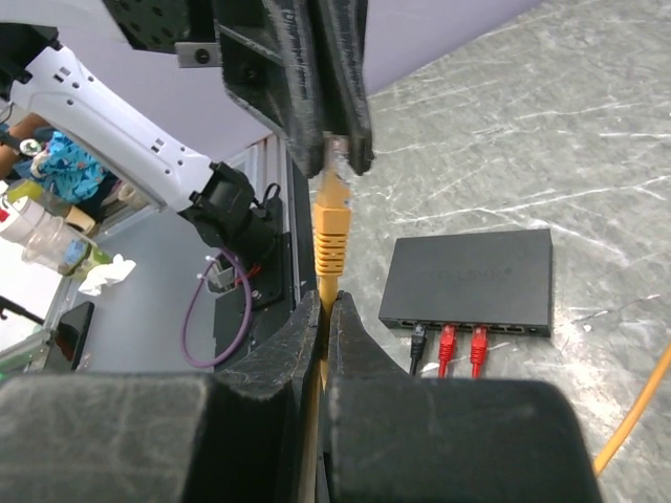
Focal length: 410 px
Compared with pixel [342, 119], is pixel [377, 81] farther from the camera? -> Yes.
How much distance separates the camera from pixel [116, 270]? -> Roughly 760 mm.
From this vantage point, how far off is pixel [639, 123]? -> It's about 434 mm away.
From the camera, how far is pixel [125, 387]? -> I'd say 33 mm.
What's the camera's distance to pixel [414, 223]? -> Depth: 504 mm.
